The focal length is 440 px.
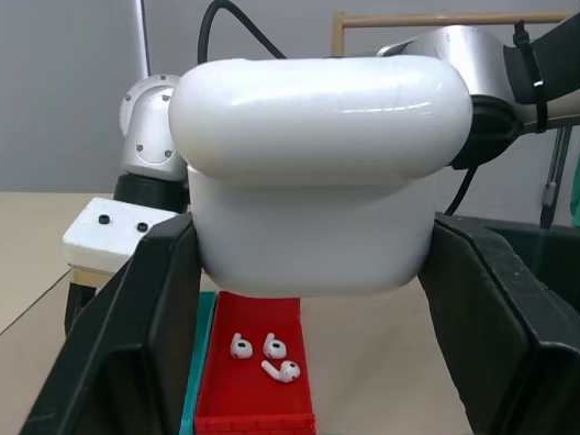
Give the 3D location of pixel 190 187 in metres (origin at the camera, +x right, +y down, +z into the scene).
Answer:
(-0.021, -0.006, 0.089)

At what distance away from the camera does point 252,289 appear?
3.76 inches

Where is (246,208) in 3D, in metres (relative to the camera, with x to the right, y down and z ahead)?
(-0.009, -0.002, 0.086)

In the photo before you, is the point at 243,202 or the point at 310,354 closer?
the point at 243,202

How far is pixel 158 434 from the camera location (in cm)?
6.8

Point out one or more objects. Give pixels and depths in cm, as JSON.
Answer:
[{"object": "white case", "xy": [315, 175], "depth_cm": 7.6}]

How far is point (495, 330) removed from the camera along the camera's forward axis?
6.7 centimetres

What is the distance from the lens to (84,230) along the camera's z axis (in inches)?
8.06

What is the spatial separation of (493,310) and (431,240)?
28 millimetres

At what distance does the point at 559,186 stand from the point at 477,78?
0.881 meters

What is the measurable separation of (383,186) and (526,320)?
3.2cm

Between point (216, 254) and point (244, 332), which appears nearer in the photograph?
point (216, 254)

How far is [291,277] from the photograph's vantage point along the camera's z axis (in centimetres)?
9.3

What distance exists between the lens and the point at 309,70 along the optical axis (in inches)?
2.90

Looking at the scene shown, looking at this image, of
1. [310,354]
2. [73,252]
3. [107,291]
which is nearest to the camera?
[107,291]

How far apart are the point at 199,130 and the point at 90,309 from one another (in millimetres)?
33

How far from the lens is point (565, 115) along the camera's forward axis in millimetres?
265

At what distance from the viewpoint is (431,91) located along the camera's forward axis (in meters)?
0.072
